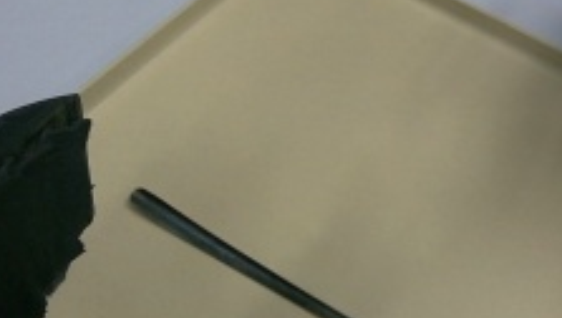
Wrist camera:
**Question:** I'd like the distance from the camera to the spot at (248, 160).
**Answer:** About 27.4 centimetres

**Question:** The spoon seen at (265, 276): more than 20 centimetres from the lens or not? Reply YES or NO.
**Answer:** YES

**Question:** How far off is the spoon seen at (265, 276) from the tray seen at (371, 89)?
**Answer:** About 12.4 centimetres

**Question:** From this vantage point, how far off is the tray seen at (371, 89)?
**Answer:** About 30.5 centimetres

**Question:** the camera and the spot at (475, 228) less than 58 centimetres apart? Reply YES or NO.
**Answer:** YES

